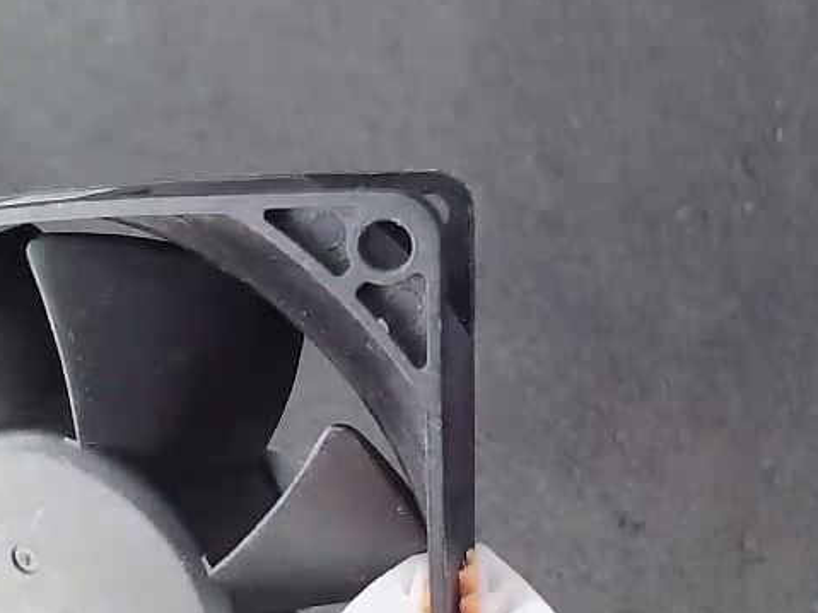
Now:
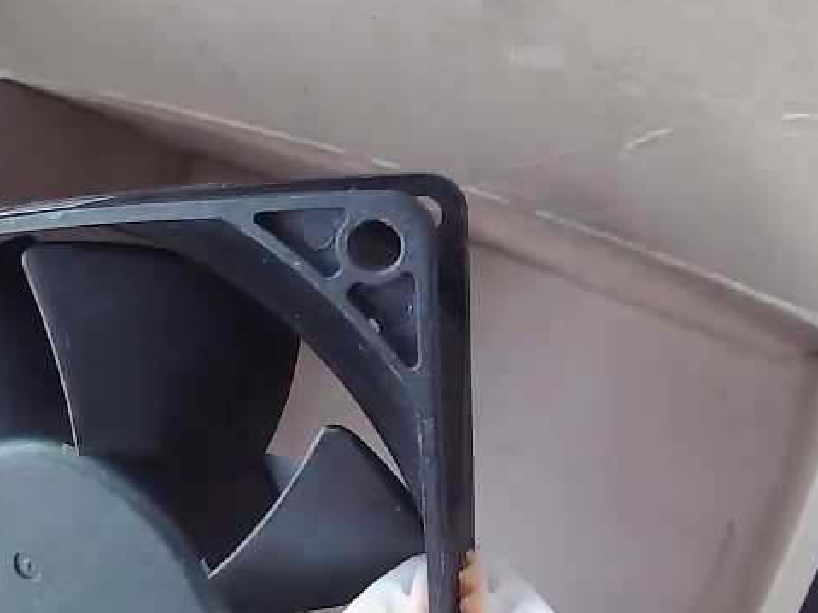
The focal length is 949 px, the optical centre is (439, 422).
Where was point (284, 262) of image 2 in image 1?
moved
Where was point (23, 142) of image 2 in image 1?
out of view
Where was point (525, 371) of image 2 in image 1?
out of view
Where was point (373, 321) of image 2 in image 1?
moved
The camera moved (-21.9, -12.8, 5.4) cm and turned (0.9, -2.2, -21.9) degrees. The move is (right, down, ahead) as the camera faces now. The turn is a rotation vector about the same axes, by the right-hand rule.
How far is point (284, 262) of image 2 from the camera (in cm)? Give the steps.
Same point in image 1: it moved, so can't triangulate
Estimated depth: about 11.4 cm
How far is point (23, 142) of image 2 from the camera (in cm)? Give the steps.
Same point in image 1: out of view, so can't triangulate
Estimated depth: about 18.0 cm
